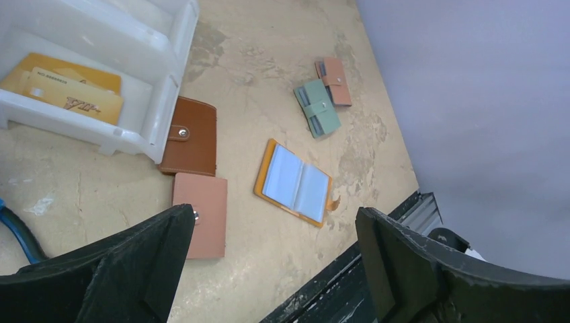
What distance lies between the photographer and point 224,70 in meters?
0.469

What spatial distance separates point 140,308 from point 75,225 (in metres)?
0.271

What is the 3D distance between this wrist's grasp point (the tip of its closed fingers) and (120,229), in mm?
263

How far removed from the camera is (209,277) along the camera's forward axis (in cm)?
38.4

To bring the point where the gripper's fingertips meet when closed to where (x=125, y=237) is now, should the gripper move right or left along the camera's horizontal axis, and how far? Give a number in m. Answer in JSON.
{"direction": "left", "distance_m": 0.048}

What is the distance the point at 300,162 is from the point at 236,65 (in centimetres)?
20.0

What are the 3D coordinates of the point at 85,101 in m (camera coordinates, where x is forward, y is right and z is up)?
(0.326, -0.230, 0.069)

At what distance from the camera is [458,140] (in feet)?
2.516

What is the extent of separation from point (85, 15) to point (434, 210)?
0.892 meters

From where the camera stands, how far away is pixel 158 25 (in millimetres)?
408

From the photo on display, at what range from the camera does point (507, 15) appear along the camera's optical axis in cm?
63.2

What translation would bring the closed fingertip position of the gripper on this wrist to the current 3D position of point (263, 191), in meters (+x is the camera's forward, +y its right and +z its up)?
(0.308, -0.033, -0.020)

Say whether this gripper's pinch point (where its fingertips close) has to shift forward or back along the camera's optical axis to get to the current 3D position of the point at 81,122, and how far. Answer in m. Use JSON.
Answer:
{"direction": "forward", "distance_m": 0.111}

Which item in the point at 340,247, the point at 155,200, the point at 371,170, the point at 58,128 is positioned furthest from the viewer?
the point at 371,170

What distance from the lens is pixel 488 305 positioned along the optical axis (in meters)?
0.052

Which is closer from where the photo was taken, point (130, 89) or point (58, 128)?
point (58, 128)

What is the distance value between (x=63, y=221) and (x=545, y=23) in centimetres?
88.9

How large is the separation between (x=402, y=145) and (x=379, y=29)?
0.347 metres

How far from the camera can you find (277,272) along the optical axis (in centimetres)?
45.6

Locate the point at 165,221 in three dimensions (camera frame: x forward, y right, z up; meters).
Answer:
(0.115, -0.049, -0.023)

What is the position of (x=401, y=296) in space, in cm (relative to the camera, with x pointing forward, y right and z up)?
(9.1, 3.6, -4.2)

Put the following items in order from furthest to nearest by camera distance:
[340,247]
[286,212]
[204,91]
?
[340,247]
[286,212]
[204,91]

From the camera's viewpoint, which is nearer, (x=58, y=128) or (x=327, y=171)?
(x=58, y=128)

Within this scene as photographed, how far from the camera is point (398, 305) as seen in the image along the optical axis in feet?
0.307

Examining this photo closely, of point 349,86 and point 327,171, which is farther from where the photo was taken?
point 349,86

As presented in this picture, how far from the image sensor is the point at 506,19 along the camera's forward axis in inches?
25.00

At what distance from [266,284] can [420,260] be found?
39.8 cm
